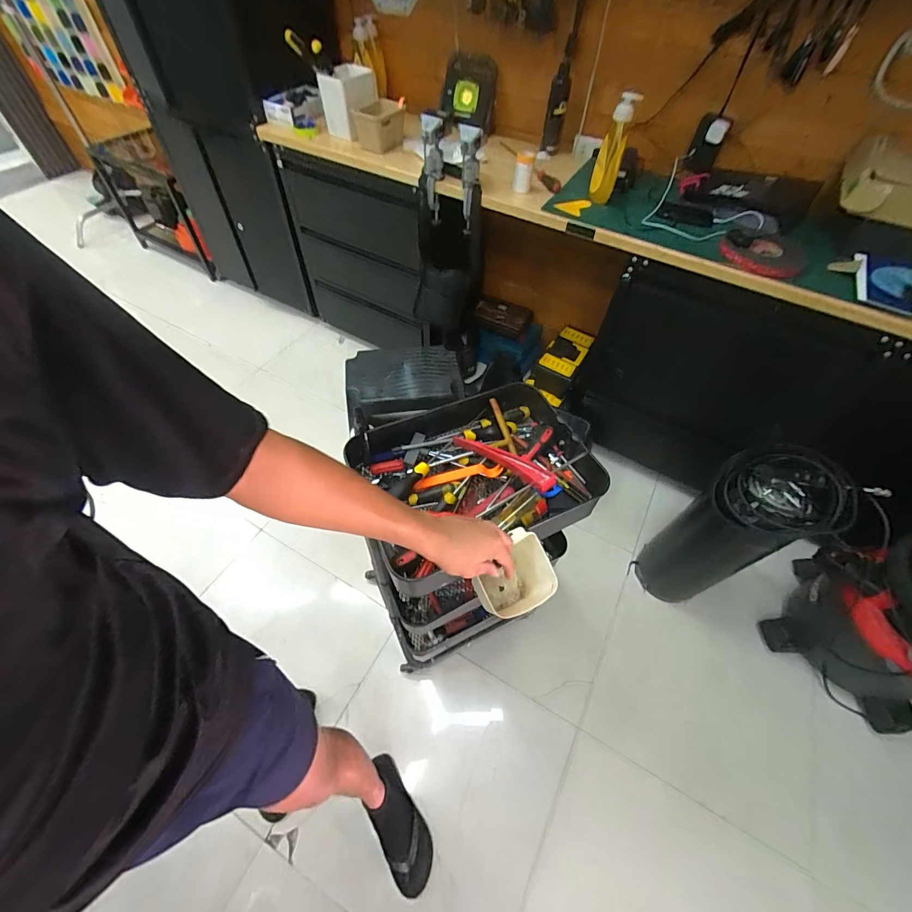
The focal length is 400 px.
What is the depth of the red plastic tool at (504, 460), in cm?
75.6
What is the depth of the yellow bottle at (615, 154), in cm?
107.0
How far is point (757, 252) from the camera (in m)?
1.00
